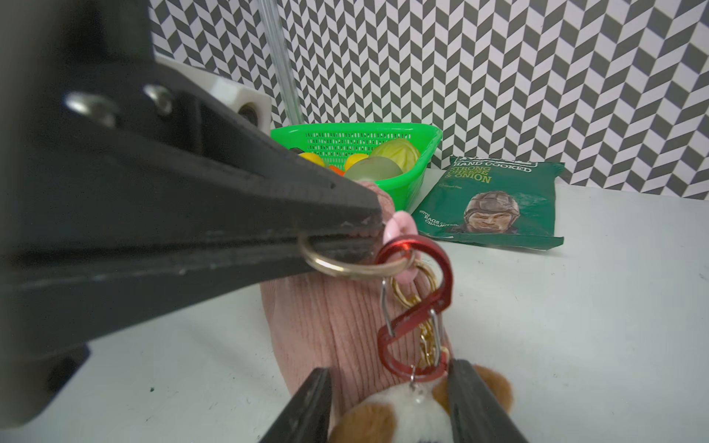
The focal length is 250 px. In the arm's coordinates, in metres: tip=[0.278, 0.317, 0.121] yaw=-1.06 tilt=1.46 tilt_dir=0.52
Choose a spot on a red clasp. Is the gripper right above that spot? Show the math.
Red clasp: pixel (437, 302)
Going straight down, the gripper lands at: (382, 373)
Offset right in the picture ≈ 0.021 m
Offset up in the picture ≈ 0.007 m
Picture right, in the arm's axes = (cos(yaw), sin(yaw)) = (cos(-1.06), sin(-1.06)) = (0.489, -0.872)
Picture up, in the arm's axes = (-sin(yaw), cos(yaw)) = (0.872, 0.489)
Move = offset right × picture right + offset up × picture up = 0.021 × (0.489, -0.872) + 0.007 × (0.872, 0.489) = (0.016, -0.015) m
Goal = tip + move = (0.278, 0.317) + (0.016, -0.015) = (0.294, 0.302) m
Length of the move = √(0.016² + (-0.015)²) = 0.022 m
Lined up (within 0.02 m)? 0.022 ≥ 0.02, so no
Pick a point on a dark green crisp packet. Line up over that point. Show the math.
Dark green crisp packet: pixel (488, 203)
Going straight down, the gripper lands at: (382, 373)
Offset right in the picture ≈ 0.147 m
Offset up in the picture ≈ 0.249 m
Picture right, in the arm's axes = (cos(yaw), sin(yaw)) = (cos(-1.06), sin(-1.06)) = (0.489, -0.872)
Picture up, in the arm's axes = (-sin(yaw), cos(yaw)) = (0.872, 0.489)
Move = offset right × picture right + offset up × picture up = 0.147 × (0.489, -0.872) + 0.249 × (0.872, 0.489) = (0.289, -0.006) m
Goal = tip + move = (0.278, 0.317) + (0.289, -0.006) = (0.567, 0.311) m
Length of the move = √(0.289² + (-0.006)²) = 0.289 m
Lined up already (within 0.02 m)? 0.289 ≥ 0.02, so no
